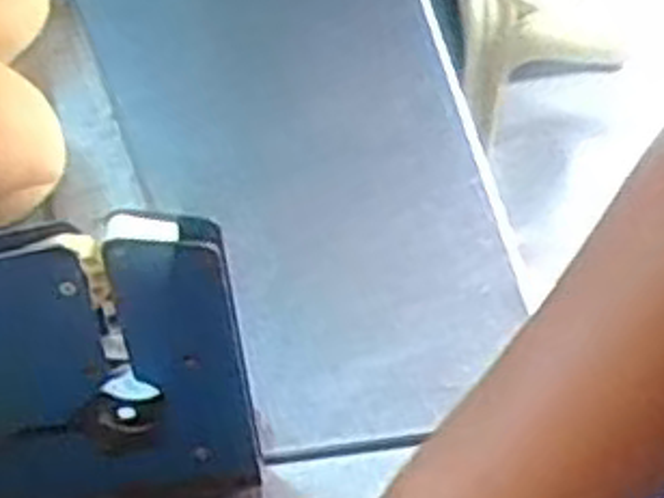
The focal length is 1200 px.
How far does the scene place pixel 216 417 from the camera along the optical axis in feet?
1.590

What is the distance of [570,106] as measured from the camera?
1689 mm

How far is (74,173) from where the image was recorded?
0.657 m

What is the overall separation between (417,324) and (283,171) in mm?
138

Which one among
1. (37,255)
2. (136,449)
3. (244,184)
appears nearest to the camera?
(37,255)

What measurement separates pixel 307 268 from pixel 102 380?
169 mm

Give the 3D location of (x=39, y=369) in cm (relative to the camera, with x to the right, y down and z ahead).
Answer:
(-11.3, 4.7, 45.8)

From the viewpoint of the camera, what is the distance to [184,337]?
1.499ft

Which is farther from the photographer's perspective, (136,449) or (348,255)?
(348,255)

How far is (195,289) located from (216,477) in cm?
10.1

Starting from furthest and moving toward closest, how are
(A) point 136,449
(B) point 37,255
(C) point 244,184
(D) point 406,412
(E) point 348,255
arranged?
(C) point 244,184 > (E) point 348,255 > (D) point 406,412 > (A) point 136,449 > (B) point 37,255

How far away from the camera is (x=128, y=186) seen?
2.150 feet

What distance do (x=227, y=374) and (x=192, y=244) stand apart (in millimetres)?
69

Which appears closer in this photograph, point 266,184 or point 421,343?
point 421,343

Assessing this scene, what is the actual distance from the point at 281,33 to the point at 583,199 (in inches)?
36.27

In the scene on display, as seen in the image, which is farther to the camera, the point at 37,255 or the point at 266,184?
the point at 266,184

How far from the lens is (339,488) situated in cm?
52.0

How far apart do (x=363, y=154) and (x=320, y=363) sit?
0.508 feet

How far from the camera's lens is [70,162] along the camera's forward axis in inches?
25.95

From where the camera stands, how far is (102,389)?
470 millimetres

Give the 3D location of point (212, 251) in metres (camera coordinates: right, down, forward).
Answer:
(-0.043, 0.001, 0.429)

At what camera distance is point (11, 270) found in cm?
42.3

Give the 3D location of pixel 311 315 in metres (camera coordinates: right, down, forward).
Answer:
(-0.010, 0.033, 0.588)
